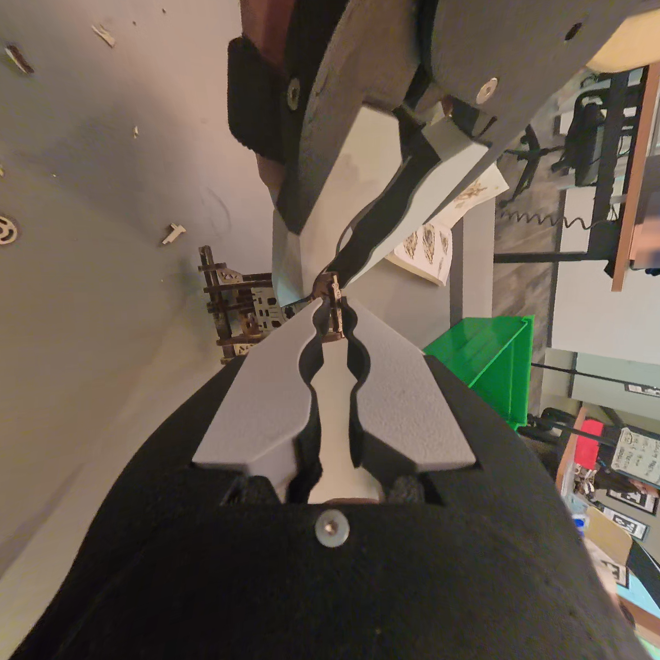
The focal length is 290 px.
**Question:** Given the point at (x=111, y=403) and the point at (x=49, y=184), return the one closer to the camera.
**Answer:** the point at (x=49, y=184)

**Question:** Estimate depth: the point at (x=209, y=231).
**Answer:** 20.3 centimeters

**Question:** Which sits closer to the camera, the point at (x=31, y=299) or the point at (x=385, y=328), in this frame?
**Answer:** the point at (x=385, y=328)

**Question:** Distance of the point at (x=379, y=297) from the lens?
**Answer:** 34.3 centimeters

